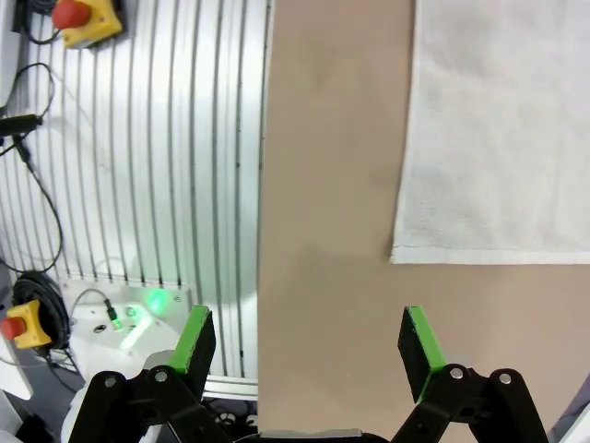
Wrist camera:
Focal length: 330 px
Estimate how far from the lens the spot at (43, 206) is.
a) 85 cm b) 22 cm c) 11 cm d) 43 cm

d)

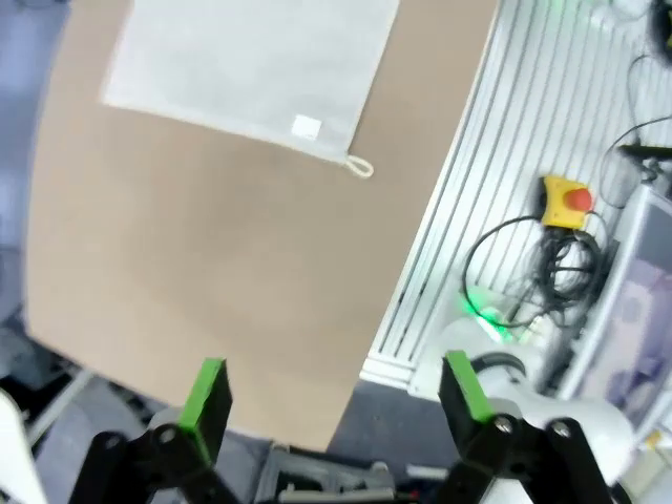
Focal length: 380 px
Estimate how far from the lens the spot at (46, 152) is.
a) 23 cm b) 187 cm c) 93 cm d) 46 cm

d)

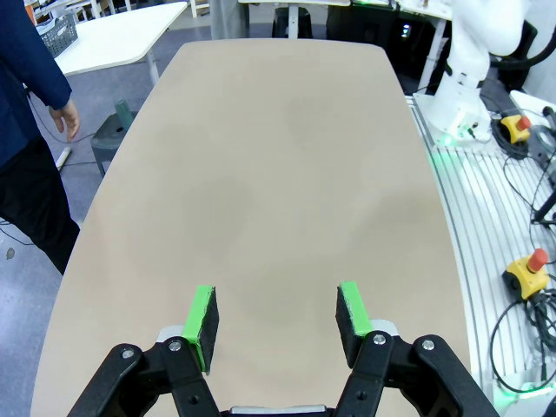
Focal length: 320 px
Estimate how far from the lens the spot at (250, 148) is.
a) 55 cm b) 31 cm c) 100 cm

a)

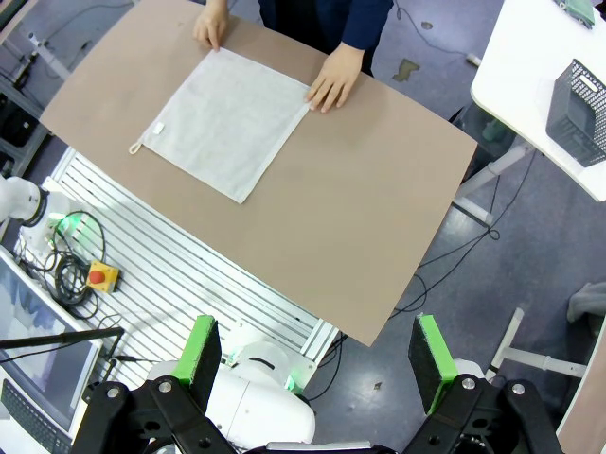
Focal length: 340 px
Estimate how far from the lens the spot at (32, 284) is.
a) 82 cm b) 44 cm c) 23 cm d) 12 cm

a)

